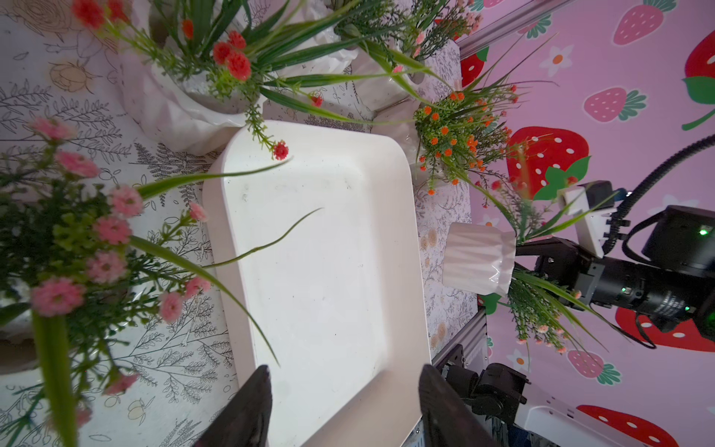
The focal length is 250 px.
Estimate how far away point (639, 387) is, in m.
0.555
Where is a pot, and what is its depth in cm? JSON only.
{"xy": [480, 252], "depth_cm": 32.7}
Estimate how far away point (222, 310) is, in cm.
23.8
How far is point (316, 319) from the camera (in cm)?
30.9
